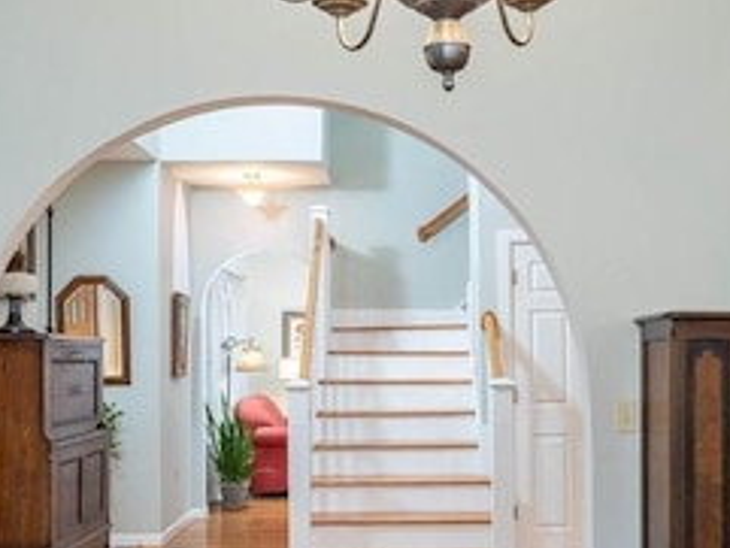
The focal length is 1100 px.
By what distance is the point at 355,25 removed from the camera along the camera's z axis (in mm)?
3682

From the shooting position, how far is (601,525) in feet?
12.4

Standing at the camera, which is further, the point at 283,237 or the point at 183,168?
the point at 283,237

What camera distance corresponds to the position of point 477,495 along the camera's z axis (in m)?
6.59

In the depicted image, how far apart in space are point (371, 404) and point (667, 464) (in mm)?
4178

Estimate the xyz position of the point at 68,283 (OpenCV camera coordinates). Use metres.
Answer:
(-2.07, 0.06, 7.47)

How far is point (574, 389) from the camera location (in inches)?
275

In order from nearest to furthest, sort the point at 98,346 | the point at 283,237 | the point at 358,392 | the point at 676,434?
the point at 676,434 < the point at 98,346 < the point at 358,392 < the point at 283,237

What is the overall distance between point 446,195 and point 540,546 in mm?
3917

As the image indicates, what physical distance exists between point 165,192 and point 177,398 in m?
1.59

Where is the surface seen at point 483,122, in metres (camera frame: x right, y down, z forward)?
(0.38, -0.50, 3.82)

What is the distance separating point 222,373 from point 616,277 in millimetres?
7567

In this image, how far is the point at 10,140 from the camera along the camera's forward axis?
11.9ft

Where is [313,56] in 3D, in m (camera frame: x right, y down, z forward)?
(-0.18, -0.73, 3.76)

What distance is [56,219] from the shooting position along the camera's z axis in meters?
7.54

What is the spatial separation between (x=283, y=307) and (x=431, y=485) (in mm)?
5866

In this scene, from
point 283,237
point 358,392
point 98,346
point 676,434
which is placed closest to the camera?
point 676,434

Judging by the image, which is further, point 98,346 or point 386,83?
point 98,346

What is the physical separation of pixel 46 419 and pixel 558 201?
2039 millimetres

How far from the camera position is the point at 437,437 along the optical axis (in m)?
7.31

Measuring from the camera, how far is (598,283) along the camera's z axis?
382 cm

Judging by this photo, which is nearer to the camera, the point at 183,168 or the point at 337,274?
the point at 183,168

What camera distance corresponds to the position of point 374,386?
299 inches
